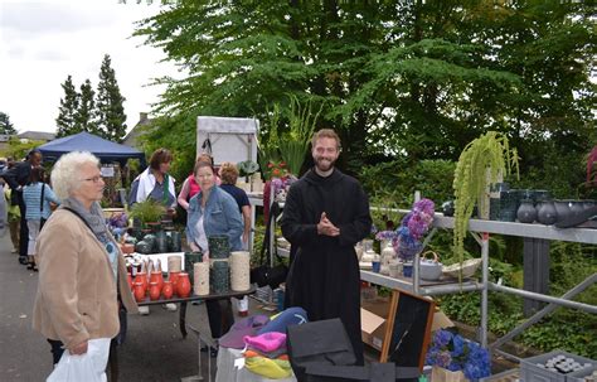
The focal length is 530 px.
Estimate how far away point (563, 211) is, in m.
2.72
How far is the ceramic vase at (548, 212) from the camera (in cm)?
278.7
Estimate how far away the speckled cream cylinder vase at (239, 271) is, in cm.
362.7
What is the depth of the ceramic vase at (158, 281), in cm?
343.8
